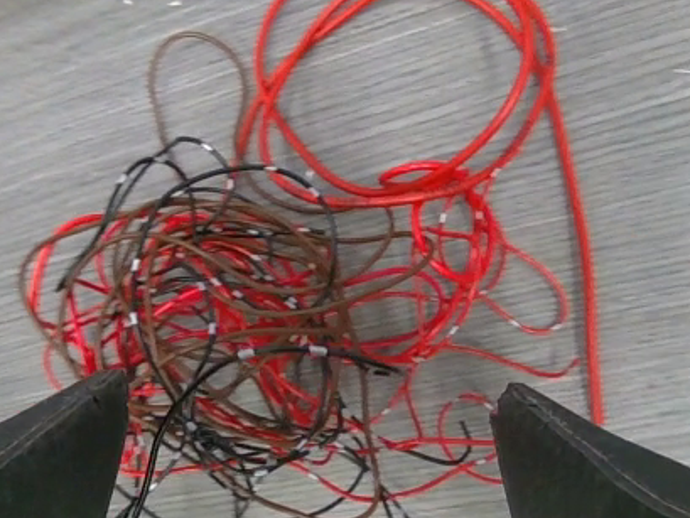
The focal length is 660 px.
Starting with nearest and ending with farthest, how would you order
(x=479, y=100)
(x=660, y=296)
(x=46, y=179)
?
(x=660, y=296) → (x=479, y=100) → (x=46, y=179)

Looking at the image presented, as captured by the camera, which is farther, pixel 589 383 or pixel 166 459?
pixel 166 459

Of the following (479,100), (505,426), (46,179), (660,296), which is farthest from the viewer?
(46,179)

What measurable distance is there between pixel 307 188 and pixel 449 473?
0.366 ft

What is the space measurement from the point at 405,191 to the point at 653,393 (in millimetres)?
103

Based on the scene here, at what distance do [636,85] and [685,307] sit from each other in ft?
0.242

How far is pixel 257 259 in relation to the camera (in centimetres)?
21.9

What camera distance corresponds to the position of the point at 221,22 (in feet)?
0.856

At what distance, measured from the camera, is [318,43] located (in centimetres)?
25.0

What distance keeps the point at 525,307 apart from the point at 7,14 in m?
0.247

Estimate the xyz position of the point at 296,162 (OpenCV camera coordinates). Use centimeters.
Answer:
(-1.8, -3.5, 24.8)

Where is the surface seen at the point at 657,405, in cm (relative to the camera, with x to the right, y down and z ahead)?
(9.9, 4.7, 21.0)

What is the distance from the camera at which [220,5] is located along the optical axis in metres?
0.262

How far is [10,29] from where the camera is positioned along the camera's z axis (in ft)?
0.935

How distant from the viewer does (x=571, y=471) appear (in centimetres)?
10.4

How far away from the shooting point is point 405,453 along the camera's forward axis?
227 millimetres

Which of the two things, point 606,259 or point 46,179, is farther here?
point 46,179

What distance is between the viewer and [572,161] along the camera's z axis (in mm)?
224

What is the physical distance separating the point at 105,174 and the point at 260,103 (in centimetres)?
7.1

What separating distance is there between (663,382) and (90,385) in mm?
173

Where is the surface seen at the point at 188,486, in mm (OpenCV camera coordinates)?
(-60, 87, 245)

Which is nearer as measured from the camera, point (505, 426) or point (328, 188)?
point (505, 426)

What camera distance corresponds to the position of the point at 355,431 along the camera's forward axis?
23.1 cm
